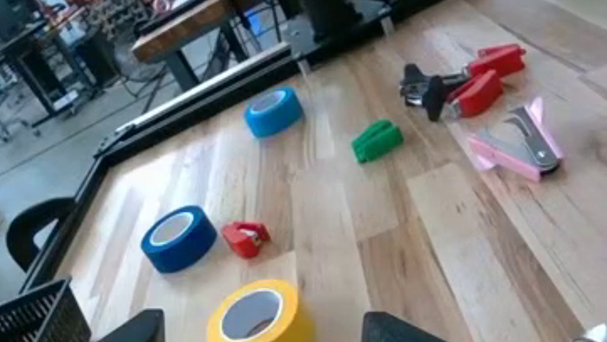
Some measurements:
### Which has less clearance from the photo's top edge, the yellow tape roll at (259,322) or the blue tape roll at (180,236)? Answer in JSON.
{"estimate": "the blue tape roll"}

### If you rotated this photo by 180 degrees, would the blue tape roll at (180,236) be the lower of the two, compared with the yellow tape roll at (259,322)? Answer in JSON.
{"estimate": "yes"}

